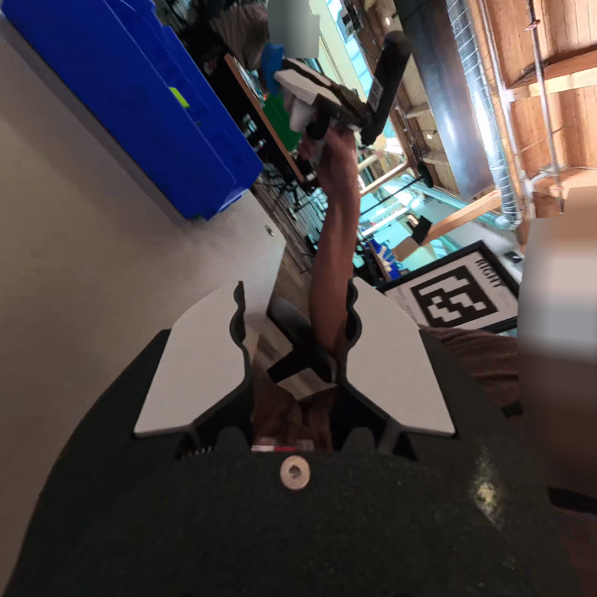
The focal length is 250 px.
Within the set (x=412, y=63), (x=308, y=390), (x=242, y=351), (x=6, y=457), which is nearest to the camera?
(x=242, y=351)

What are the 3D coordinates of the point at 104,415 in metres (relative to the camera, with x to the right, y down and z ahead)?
(-0.049, 0.029, 0.063)

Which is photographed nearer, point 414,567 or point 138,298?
point 414,567

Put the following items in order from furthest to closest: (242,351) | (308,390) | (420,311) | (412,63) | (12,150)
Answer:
1. (412,63)
2. (308,390)
3. (420,311)
4. (12,150)
5. (242,351)

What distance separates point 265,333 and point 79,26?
1560mm

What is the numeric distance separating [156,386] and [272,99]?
1.789m

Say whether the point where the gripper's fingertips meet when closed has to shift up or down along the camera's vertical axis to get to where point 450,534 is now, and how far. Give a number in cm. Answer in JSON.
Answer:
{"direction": "down", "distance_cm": 4.9}

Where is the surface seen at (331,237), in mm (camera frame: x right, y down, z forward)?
(58, -105, 433)

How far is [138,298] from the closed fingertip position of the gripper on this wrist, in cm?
18.6

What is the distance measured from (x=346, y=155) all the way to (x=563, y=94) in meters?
4.315

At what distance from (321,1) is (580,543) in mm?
7213

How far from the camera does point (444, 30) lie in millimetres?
3009

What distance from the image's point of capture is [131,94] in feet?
0.951

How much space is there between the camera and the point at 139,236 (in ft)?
0.924

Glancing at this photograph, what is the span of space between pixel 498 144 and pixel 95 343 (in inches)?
171.04

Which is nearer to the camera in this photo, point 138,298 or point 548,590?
point 548,590

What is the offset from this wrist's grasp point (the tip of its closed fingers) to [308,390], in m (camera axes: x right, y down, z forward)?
(0.066, 0.597, 1.453)

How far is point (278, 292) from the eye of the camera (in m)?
2.202

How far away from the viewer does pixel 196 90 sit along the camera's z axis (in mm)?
440

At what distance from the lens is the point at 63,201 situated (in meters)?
0.227

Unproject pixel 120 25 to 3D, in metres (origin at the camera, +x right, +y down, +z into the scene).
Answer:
(-0.181, -0.278, 0.255)

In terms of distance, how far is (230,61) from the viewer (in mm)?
1359

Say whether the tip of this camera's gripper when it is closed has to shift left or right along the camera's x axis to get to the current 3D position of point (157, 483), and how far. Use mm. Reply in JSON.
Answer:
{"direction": "left", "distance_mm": 25}

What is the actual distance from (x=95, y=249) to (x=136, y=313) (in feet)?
0.227

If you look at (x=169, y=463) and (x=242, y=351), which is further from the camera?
(x=242, y=351)

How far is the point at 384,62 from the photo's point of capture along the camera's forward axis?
1.076 feet

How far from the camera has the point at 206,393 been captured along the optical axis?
0.068 metres
